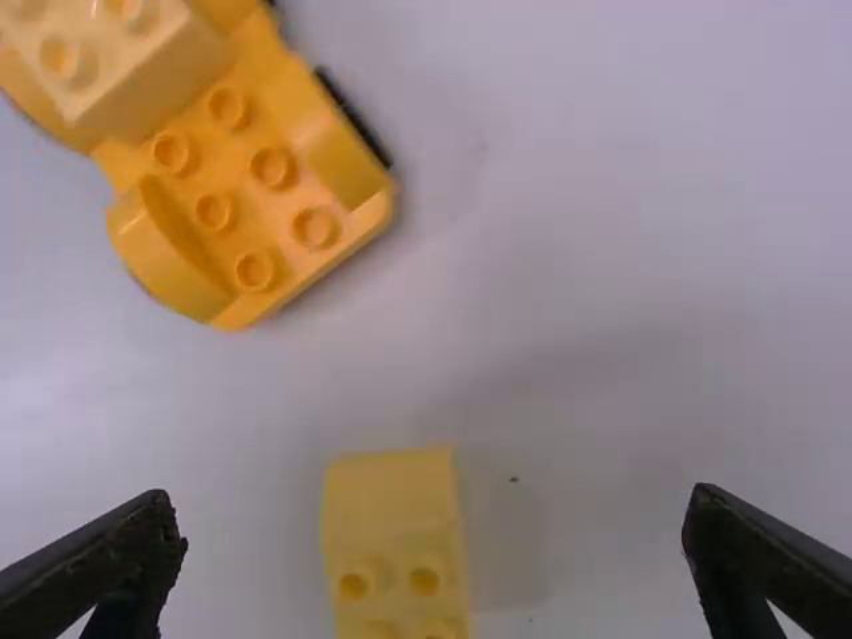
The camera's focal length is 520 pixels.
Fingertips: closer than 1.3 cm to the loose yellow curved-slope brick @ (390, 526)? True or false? false
